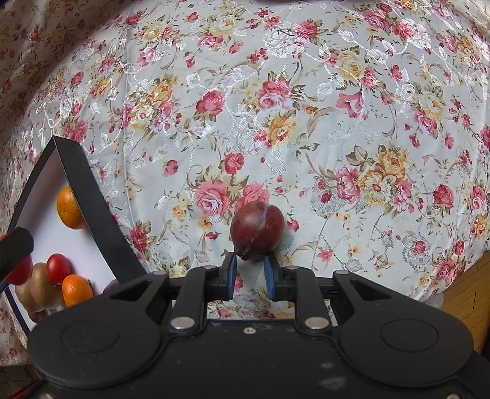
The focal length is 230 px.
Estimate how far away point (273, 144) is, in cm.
16.5
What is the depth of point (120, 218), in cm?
18.2
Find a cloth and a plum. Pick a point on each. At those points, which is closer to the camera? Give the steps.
Cloth: at (346, 115), depth ≈ 15.7 cm
Plum: at (257, 225), depth ≈ 12.5 cm
Comparison: 12.5 < 15.7
Answer: plum
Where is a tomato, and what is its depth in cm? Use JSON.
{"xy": [63, 266], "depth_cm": 17.8}
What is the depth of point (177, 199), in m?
0.17
